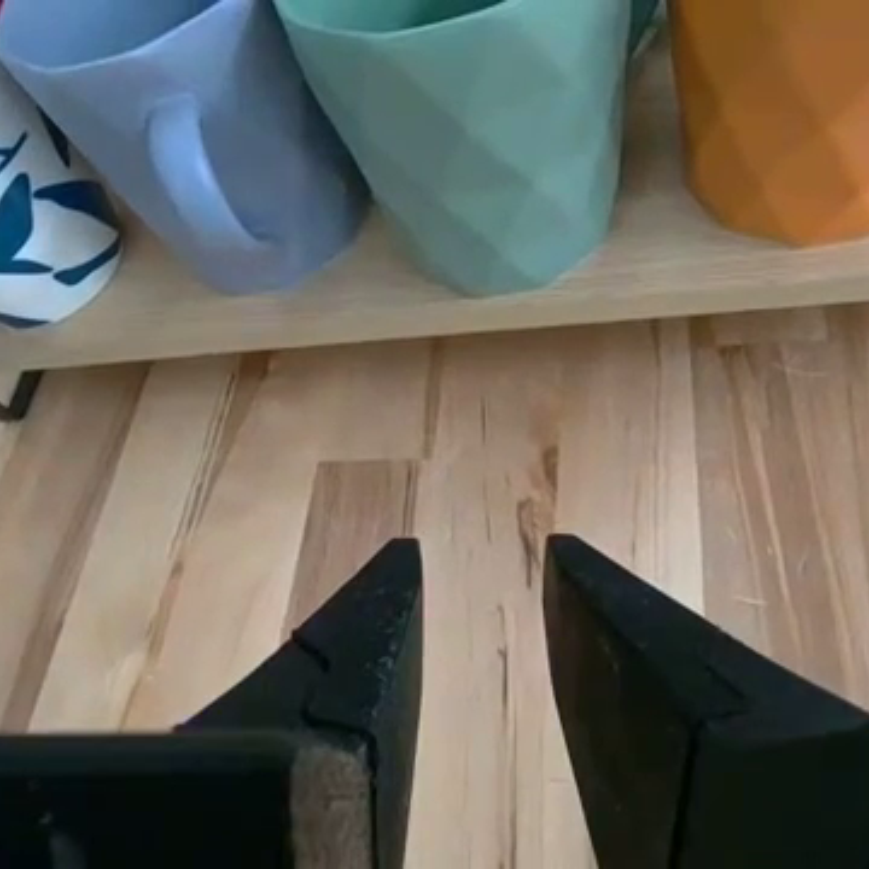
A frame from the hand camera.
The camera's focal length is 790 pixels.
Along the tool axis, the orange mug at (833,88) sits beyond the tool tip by 0.100 m.
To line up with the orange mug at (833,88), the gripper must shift right.
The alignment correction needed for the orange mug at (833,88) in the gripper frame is 0.086 m to the right and 0.067 m up.
